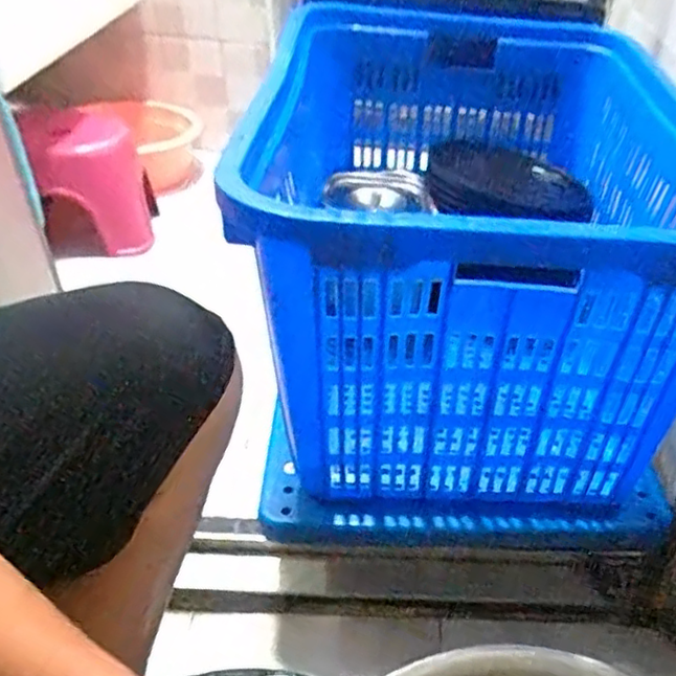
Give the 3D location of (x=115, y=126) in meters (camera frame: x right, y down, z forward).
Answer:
(-0.448, -0.425, 1.520)

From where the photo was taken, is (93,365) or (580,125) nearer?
(93,365)

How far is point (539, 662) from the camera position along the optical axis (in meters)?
0.587

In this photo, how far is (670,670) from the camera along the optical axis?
699 mm

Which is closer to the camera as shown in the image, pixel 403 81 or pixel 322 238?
pixel 322 238

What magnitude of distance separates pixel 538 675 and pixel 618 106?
2.556ft

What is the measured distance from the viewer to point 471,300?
21.57 inches

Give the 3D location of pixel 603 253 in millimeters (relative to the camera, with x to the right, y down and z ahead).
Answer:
(199, -63, 489)

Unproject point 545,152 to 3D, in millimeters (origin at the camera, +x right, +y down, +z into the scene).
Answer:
(336, -295, 1082)

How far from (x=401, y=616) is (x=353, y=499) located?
18.7 centimetres

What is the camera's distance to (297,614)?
79.7cm

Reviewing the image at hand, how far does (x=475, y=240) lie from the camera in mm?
494

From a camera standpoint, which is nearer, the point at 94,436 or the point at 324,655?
the point at 94,436

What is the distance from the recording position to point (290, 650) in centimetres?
79.3

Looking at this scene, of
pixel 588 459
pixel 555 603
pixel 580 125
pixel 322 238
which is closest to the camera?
pixel 322 238

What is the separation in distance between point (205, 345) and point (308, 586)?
1.520 ft

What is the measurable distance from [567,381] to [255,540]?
1.511ft

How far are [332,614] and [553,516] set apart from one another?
0.994ft

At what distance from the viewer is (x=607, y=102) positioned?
97.6cm

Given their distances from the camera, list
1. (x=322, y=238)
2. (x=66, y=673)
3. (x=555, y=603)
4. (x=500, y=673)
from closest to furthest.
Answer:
1. (x=66, y=673)
2. (x=322, y=238)
3. (x=500, y=673)
4. (x=555, y=603)

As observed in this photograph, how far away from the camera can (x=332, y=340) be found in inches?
22.60

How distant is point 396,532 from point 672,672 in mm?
380

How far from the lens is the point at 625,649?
2.400ft
